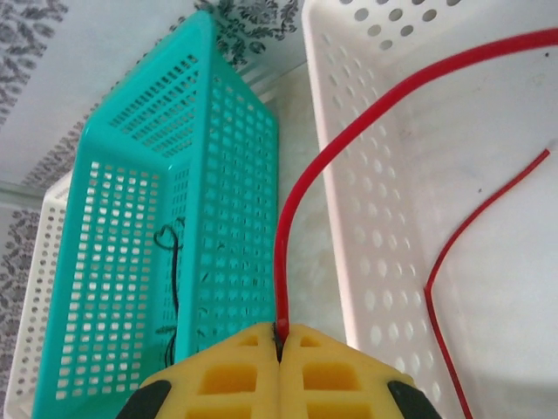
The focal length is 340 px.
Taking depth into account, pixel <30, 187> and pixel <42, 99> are 35.3 cm apart.
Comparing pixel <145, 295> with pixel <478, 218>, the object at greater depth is pixel <145, 295>.
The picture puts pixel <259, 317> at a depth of 25.0 cm.
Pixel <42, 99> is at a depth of 38.1 cm.
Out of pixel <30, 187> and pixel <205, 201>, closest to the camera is pixel <205, 201>.
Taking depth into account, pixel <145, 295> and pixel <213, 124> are 26.0 cm apart.
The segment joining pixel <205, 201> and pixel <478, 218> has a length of 15.3 cm.
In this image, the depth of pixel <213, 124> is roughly 22.1 cm.
